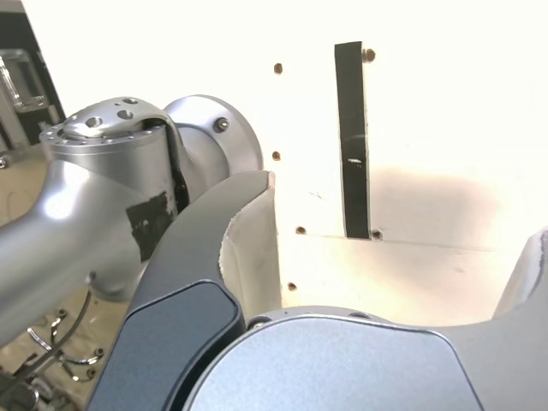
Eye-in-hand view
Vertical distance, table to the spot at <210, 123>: 2.0 centimetres.
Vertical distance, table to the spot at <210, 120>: 1.9 centimetres.
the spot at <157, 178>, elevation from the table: 10.2 centimetres.
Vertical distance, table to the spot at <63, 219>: 14.6 centimetres.
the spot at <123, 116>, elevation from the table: 10.6 centimetres.
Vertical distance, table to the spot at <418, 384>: 20.8 centimetres.
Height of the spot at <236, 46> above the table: 0.0 centimetres.
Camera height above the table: 24.5 centimetres.
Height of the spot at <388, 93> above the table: 0.0 centimetres.
